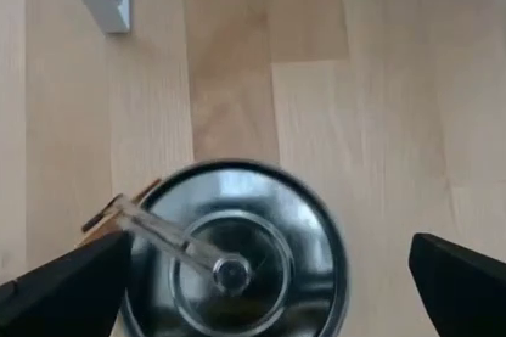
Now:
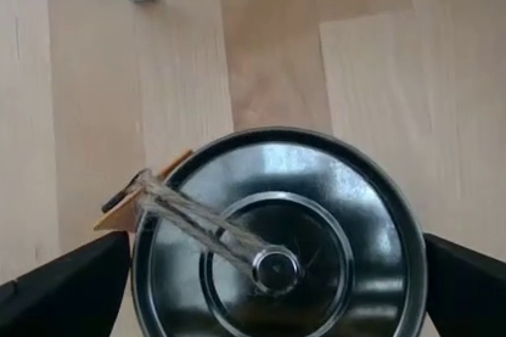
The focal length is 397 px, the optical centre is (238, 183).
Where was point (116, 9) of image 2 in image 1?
[89, 38]
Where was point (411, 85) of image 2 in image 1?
[347, 122]
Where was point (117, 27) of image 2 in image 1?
[90, 55]
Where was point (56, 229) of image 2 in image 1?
[23, 241]
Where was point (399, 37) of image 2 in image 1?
[338, 80]
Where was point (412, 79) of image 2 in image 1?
[348, 116]
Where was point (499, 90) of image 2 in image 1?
[418, 129]
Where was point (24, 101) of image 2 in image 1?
out of view
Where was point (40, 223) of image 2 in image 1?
[8, 232]
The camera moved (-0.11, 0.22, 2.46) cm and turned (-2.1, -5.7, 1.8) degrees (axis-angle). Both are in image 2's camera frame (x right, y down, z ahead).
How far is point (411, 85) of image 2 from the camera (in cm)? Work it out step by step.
In image 1: (347, 122)
Lens distortion: small
Without the rotation = (347, 122) rotated by (2.1, 5.7, -1.8) degrees = (389, 101)
Disparity in x = 389 - 411 = -22 px
Pixels from centre = 389 - 238 = 151 px
Depth = (focal length * move right - pixels from centre * move ahead) / disparity = (397 * (-0.11) - 151 * 2.46) / (-22) = (-43.67 - 371.46) / (-22) = -415.13 / (-22) = 18.9 cm
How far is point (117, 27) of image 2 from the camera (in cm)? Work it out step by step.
In image 1: (90, 55)
Lens distortion: small
Without the rotation = (90, 55) rotated by (2.1, 5.7, -1.8) degrees = (128, 47)
Disparity in y = 47 - 27 = 20 px
Pixels from centre = 47 - 183 = -136 px
Depth = (focal length * move down - pixels from centre * move ahead) / disparity = (397 * 0.22 - (-136) * 2.46) / 20 = (87.34 - (-334.56)) / 20 = 421.9 / 20 = 21.1 cm
